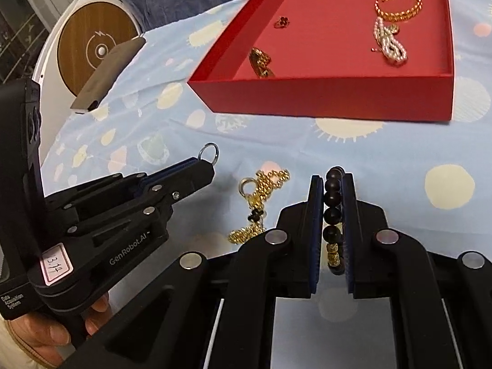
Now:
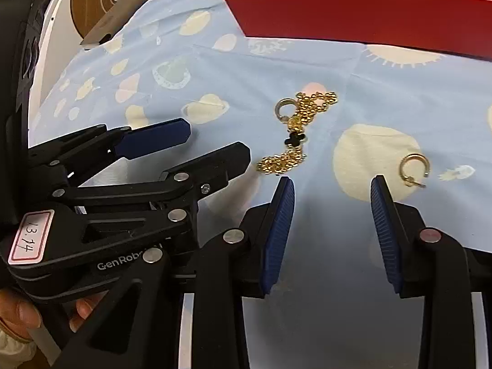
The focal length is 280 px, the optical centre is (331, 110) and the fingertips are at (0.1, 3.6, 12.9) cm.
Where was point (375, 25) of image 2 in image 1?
[321, 102]
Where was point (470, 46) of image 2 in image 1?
[410, 113]
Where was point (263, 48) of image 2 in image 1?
[227, 125]
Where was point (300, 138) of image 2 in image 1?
[260, 214]
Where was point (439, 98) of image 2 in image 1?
[378, 169]
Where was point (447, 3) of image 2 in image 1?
[383, 82]
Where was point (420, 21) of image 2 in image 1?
[357, 99]
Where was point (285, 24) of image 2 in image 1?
[244, 103]
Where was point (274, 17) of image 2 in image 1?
[233, 98]
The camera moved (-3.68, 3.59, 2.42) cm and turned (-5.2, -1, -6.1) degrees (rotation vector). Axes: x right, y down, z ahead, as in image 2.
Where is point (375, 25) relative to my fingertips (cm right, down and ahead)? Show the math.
Match in image 1: (321, 102)
Lens distortion: too large to triangulate
Estimated depth ≈ 19.6 cm
Right of the camera ≈ 3.2 cm
Down from the camera ≈ -6.2 cm
From the fingertips = (right, down, depth) − fingertips = (3.2, -6.2, 19.6) − (0.1, 3.6, 12.9) = (3.1, -9.8, 6.7) cm
Between the fingers? no
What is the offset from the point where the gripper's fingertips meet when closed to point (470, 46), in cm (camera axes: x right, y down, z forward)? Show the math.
Match in image 1: (410, 113)
Lens distortion: too large to triangulate
Estimated depth ≈ 17.7 cm
Right of the camera ≈ 9.9 cm
Down from the camera ≈ -4.5 cm
From the fingertips = (right, down, depth) − fingertips = (9.9, -4.5, 17.7) − (0.1, 3.6, 12.9) = (9.8, -8.1, 4.8) cm
Between the fingers? no
